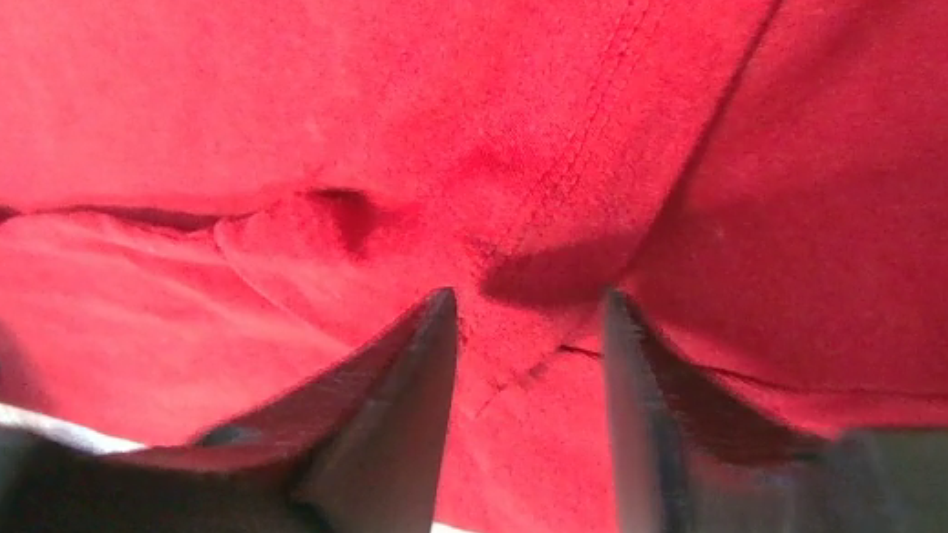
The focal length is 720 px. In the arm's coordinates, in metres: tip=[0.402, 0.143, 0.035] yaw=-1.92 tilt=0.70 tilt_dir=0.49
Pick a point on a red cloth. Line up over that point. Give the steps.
Red cloth: at (755, 57)
Going straight down, the gripper lands at: (570, 275)
Error right in the picture ~ 0.035 m
Error up in the picture ~ 0.052 m
Picture right, in the arm's axes = (cos(yaw), sin(yaw)) = (cos(-1.92), sin(-1.92)) = (-0.342, -0.940)
Picture up, in the arm's axes = (-sin(yaw), cos(yaw)) = (0.940, -0.342)
Move = error right * picture right + error up * picture up = 0.035 * (-0.342, -0.940) + 0.052 * (0.940, -0.342) = (0.037, -0.051) m
Goal = tip + move = (0.402, 0.143) + (0.037, -0.051) = (0.439, 0.092) m
Length of the move = sqrt(0.037**2 + (-0.051)**2) = 0.063 m
Lined up before the move (within 0.02 m)? 0.063 >= 0.02, so no
